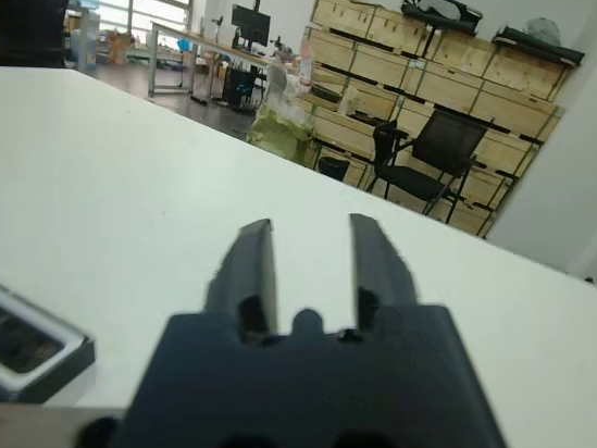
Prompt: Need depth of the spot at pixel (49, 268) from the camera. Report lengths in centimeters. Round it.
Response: about 27cm

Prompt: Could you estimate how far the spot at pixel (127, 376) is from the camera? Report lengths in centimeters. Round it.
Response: about 20cm

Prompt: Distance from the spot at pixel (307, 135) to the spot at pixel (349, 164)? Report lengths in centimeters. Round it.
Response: about 44cm

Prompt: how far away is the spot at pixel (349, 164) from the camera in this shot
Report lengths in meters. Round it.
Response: about 2.82m

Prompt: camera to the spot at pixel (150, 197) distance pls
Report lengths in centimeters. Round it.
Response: about 41cm

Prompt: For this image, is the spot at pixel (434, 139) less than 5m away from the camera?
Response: yes

